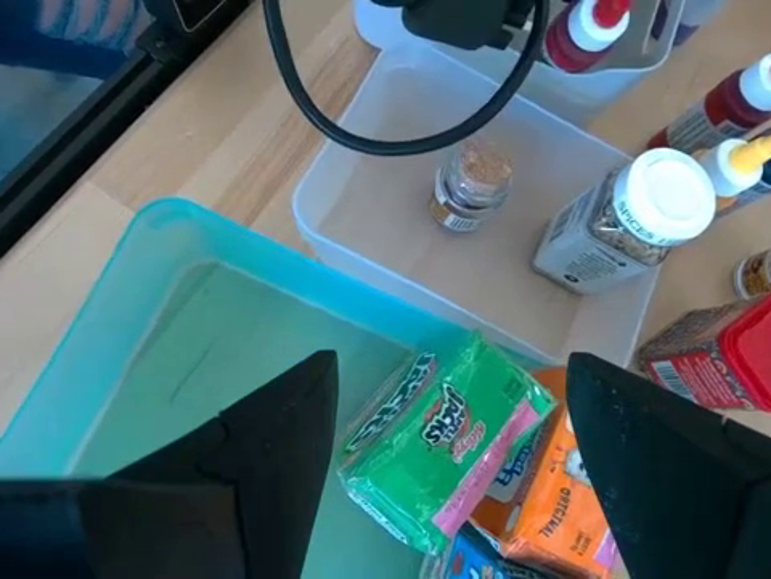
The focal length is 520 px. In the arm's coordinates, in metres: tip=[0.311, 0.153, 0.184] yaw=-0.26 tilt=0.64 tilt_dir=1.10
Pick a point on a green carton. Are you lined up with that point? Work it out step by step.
Green carton: at (436, 435)
Going straight down, the gripper lands at: (394, 400)
Gap right in the image ≈ 0.010 m
Gap up in the image ≈ -0.013 m
Image right, in the arm's axes = (cos(yaw), sin(yaw)) = (cos(-0.26), sin(-0.26)) = (0.966, -0.257)
Image up, in the arm's axes = (-sin(yaw), cos(yaw)) = (0.257, 0.966)
Move = gap right × image right + gap up × image up = 0.010 × (0.966, -0.257) + (-0.013) × (0.257, 0.966) = (0.006, -0.015) m
Target = tip + move = (0.311, 0.153) + (0.006, -0.015) = (0.317, 0.138) m
Length of the move = √(0.006² + (-0.015)²) = 0.016 m
Lined up (within 0.02 m)? 0.016 < 0.02, so yes
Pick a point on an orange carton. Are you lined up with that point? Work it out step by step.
Orange carton: at (542, 499)
Going straight down, the gripper lands at: (394, 400)
Gap right in the image ≈ 0.047 m
Gap up in the image ≈ -0.034 m
Image right, in the arm's axes = (cos(yaw), sin(yaw)) = (cos(-0.26), sin(-0.26)) = (0.966, -0.257)
Image up, in the arm's axes = (-sin(yaw), cos(yaw)) = (0.257, 0.966)
Move = gap right × image right + gap up × image up = 0.047 × (0.966, -0.257) + (-0.034) × (0.257, 0.966) = (0.037, -0.045) m
Target = tip + move = (0.311, 0.153) + (0.037, -0.045) = (0.348, 0.108) m
Length of the move = √(0.037² + (-0.045)²) = 0.058 m
Lined up (within 0.02 m)? 0.058 ≥ 0.02, so no
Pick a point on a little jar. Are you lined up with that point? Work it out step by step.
Little jar: at (469, 184)
Going straight down, the gripper lands at: (394, 400)
Gap right in the image ≈ 0.043 m
Gap up in the image ≈ 0.114 m
Image right, in the arm's axes = (cos(yaw), sin(yaw)) = (cos(-0.26), sin(-0.26)) = (0.966, -0.257)
Image up, in the arm's axes = (-sin(yaw), cos(yaw)) = (0.257, 0.966)
Move = gap right × image right + gap up × image up = 0.043 × (0.966, -0.257) + 0.114 × (0.257, 0.966) = (0.071, 0.099) m
Target = tip + move = (0.311, 0.153) + (0.071, 0.099) = (0.382, 0.252) m
Length of the move = √(0.071² + 0.099²) = 0.122 m
Lined up (within 0.02 m)? 0.122 ≥ 0.02, so no
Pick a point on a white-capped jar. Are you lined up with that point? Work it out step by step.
White-capped jar: at (628, 217)
Going straight down, the gripper lands at: (394, 400)
Gap right in the image ≈ 0.106 m
Gap up in the image ≈ 0.083 m
Image right, in the arm's axes = (cos(yaw), sin(yaw)) = (cos(-0.26), sin(-0.26)) = (0.966, -0.257)
Image up, in the arm's axes = (-sin(yaw), cos(yaw)) = (0.257, 0.966)
Move = gap right × image right + gap up × image up = 0.106 × (0.966, -0.257) + 0.083 × (0.257, 0.966) = (0.124, 0.053) m
Target = tip + move = (0.311, 0.153) + (0.124, 0.053) = (0.435, 0.206) m
Length of the move = √(0.124² + 0.053²) = 0.135 m
Lined up (within 0.02 m)? 0.135 ≥ 0.02, so no
